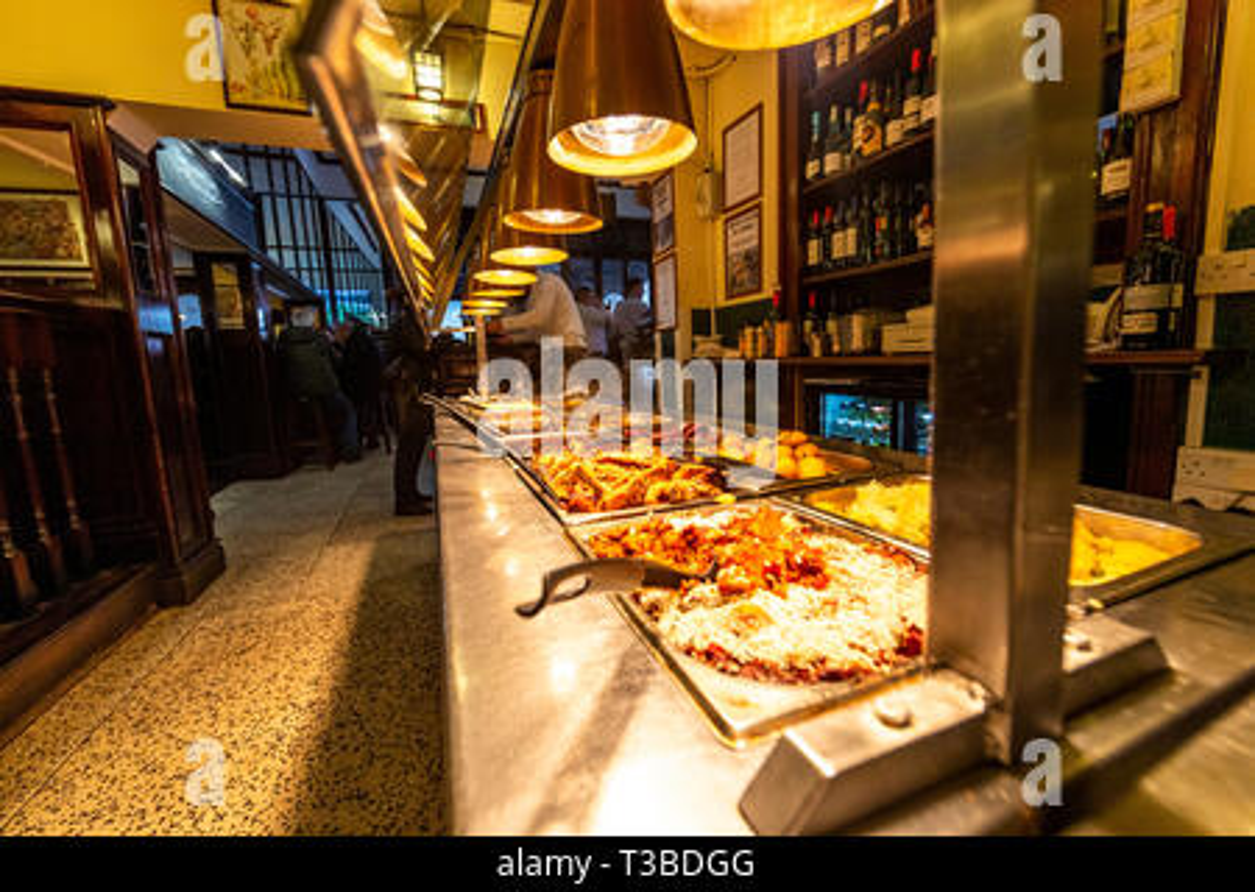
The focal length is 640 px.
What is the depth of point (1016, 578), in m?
0.418
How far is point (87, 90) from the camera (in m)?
1.811
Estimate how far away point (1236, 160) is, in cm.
123.3
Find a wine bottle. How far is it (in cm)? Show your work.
Position in the image: (1153, 285)
Edges: (1144, 349), (1161, 204)
Apparent size = sqrt((1161 - 1144)^2 + (349 - 204)^2) = 146 px
True size: about 28.6 cm
Distance = focal length * true size / apparent size = 640 * 28.6 / 146 = 125.4 cm
